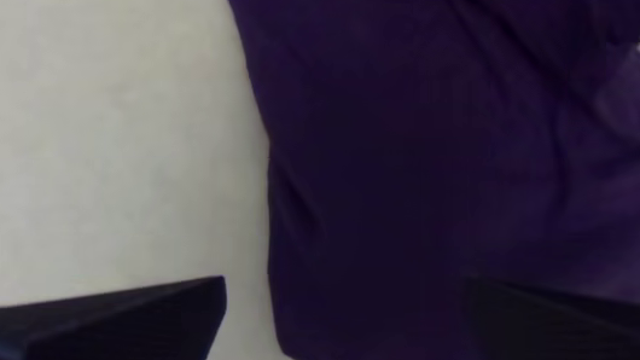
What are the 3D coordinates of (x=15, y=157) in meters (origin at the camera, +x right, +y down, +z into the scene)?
(-0.177, -0.013, 0.194)

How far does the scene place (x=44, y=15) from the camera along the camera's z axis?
20.8 centimetres

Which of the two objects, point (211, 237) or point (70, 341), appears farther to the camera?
point (211, 237)

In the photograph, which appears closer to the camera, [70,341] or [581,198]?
[70,341]

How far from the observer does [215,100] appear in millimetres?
222

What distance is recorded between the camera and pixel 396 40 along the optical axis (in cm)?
23.4

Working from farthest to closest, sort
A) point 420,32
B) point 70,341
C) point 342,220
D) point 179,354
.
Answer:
point 420,32 → point 342,220 → point 179,354 → point 70,341

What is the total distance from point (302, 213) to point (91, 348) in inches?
5.91

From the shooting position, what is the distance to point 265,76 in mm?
216

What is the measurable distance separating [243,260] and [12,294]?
0.141 metres

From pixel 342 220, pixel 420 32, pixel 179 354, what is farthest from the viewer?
pixel 420 32

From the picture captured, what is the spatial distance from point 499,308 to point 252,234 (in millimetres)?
150

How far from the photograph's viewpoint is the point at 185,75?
0.221 metres

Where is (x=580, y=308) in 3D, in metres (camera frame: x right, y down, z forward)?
(0.046, 0.023, 0.061)

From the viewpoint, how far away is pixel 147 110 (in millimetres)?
214

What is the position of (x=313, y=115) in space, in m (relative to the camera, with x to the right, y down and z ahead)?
(-0.004, -0.034, 0.215)

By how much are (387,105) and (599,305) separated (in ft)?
0.583

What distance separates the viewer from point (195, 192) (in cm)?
21.3

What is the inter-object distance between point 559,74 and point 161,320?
0.293 m

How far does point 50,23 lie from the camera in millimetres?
208

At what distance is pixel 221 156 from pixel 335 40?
90mm

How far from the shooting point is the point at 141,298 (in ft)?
0.233

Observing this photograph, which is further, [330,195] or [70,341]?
[330,195]
